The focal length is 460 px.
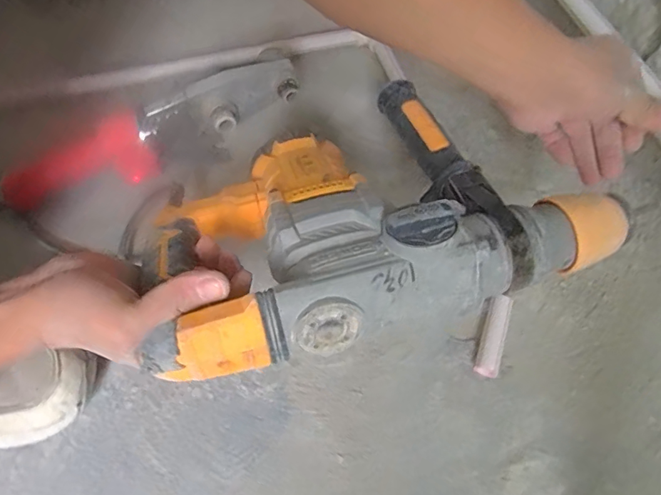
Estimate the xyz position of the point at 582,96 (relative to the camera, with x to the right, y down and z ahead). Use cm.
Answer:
(17.9, -10.7, 32.7)

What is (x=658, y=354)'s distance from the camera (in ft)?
1.340

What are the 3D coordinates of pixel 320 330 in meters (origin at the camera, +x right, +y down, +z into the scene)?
(-0.007, 0.053, 0.294)

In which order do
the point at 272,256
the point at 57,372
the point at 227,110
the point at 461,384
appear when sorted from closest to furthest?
1. the point at 272,256
2. the point at 57,372
3. the point at 461,384
4. the point at 227,110

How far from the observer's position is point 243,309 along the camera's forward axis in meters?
0.279

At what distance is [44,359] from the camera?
37.6 centimetres

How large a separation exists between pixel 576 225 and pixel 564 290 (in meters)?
0.160

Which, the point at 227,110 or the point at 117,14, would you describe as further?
the point at 117,14

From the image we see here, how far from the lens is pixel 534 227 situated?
12.37 inches

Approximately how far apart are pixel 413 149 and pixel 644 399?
29.7 cm

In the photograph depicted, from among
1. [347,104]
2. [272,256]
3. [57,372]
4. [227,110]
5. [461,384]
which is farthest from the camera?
[347,104]

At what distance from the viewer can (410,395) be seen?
0.417 m

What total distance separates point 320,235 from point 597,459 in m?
0.303

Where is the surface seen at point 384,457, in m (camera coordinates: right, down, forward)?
(0.046, 0.179, 0.392)

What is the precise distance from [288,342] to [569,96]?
0.261 meters

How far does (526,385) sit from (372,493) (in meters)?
0.167

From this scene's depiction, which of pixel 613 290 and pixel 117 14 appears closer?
pixel 613 290

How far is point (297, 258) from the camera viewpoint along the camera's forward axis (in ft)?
1.029

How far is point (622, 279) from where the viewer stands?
1.466ft

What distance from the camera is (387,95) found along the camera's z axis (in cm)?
43.8

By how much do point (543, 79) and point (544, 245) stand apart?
116 millimetres

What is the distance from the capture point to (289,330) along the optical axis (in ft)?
0.951

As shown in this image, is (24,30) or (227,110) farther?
(24,30)
